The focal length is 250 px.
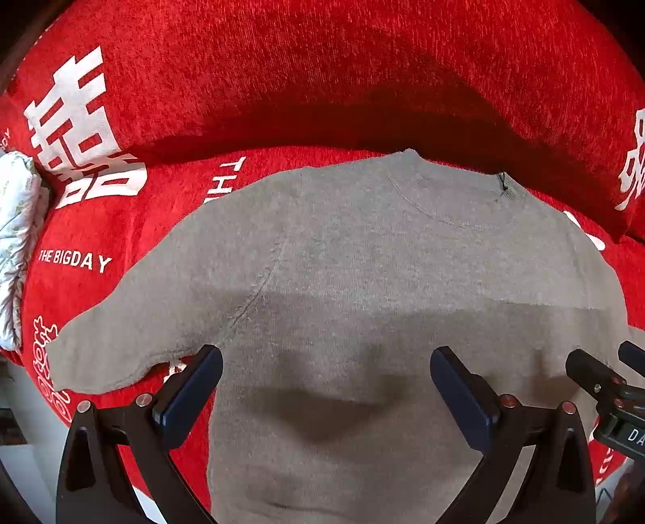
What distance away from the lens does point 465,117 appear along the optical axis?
0.530 ft

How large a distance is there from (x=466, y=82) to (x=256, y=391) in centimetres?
28.2

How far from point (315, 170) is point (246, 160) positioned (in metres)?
0.095

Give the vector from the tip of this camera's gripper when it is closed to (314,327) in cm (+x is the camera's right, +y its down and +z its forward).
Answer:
(-0.7, 0.2, 3.5)

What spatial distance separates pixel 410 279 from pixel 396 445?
117 mm

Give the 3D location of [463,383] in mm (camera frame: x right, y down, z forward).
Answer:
(49, 39, 72)

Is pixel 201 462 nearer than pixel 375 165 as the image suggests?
Yes

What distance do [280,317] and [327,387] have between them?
58 mm

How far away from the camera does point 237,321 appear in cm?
17.2

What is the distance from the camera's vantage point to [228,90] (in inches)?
6.79

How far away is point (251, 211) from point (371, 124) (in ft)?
0.453

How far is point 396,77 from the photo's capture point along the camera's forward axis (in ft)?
0.471

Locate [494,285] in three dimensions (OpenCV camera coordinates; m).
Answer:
(0.135, 0.010, 0.164)

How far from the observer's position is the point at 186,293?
0.178 meters

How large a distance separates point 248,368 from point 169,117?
274 millimetres

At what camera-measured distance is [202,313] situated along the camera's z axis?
17.3cm

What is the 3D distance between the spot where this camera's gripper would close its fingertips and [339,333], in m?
0.034

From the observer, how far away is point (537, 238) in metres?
0.173

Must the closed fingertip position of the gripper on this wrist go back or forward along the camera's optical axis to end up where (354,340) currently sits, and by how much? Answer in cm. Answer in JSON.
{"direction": "forward", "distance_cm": 2.9}

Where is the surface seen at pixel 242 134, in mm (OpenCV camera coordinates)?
(-91, -153, 232)

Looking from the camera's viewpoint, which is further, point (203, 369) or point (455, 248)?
point (455, 248)

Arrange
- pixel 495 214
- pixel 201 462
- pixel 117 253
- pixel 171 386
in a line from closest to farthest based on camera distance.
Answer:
pixel 171 386 → pixel 201 462 → pixel 495 214 → pixel 117 253

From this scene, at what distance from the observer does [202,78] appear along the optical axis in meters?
0.159

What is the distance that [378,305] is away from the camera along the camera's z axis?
16.8cm

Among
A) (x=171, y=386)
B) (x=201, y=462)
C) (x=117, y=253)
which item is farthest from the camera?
(x=117, y=253)

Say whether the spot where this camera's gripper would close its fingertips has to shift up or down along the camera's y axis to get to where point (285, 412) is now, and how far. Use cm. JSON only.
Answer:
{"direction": "down", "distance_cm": 6.1}

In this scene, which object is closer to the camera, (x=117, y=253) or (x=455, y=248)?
(x=455, y=248)
